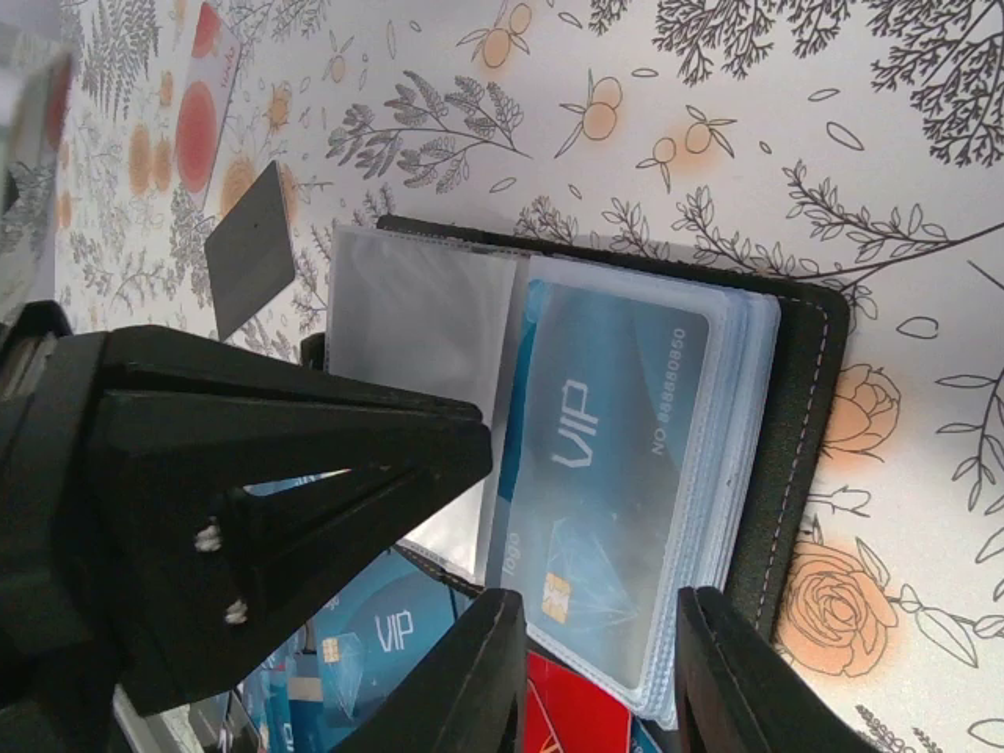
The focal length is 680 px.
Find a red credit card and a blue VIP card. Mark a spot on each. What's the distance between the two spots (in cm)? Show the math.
Red credit card: at (576, 720), depth: about 16.7 cm
Blue VIP card: at (609, 369), depth: about 15.2 cm
Difference across the image: about 8.8 cm
Depth difference = 16.7 - 15.2 = 1.5 cm
Straight-line distance = sqrt(difference across the image^2 + depth difference^2) = sqrt(8.8^2 + 1.5^2) = 8.9 cm
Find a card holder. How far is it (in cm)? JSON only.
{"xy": [811, 330], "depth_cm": 12.8}
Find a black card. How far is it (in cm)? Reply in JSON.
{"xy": [248, 243], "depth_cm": 29.9}
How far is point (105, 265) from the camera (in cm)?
44.5
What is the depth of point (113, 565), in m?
0.117
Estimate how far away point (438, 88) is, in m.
0.206
